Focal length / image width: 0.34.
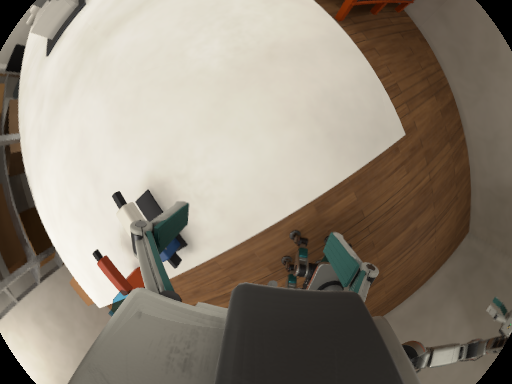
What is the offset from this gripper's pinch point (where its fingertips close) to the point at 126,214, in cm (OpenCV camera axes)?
(-32.9, 1.9, 18.8)

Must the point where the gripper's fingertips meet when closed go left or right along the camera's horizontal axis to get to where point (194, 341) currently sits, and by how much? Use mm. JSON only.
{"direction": "left", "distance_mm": 19}

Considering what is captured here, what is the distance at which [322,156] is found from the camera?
1.426ft

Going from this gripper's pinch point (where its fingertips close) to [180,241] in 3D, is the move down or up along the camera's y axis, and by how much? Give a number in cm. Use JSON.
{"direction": "down", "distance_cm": 11.6}

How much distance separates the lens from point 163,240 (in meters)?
0.117

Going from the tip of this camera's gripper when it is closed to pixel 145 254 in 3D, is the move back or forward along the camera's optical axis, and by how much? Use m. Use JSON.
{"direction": "back", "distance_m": 0.083}

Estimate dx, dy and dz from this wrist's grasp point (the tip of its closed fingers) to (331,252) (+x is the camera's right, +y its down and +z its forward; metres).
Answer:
(0.070, 0.022, -0.015)

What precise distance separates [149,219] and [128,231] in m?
0.118

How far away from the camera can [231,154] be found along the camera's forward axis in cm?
44.0

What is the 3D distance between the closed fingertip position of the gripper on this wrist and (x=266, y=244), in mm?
1341

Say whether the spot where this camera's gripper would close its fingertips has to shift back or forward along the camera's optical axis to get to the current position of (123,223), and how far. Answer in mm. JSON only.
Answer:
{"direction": "forward", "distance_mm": 193}

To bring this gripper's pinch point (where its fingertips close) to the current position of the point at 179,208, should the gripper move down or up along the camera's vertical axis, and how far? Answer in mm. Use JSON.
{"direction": "up", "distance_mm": 22}

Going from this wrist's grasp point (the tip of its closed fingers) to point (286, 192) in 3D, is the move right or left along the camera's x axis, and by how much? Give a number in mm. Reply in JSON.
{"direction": "right", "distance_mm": 77}

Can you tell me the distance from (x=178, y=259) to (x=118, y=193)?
25.7 centimetres

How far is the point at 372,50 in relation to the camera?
99.2 cm

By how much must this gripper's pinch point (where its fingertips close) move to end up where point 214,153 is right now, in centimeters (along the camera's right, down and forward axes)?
(-11.1, -13.7, 27.1)

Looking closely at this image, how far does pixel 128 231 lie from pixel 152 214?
0.385ft

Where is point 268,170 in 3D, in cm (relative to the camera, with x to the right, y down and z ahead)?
(3.2, -5.5, 44.7)

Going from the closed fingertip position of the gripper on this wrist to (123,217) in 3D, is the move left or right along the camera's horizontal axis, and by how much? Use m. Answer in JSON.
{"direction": "left", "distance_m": 0.342}

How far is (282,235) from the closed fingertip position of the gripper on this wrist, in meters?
1.311
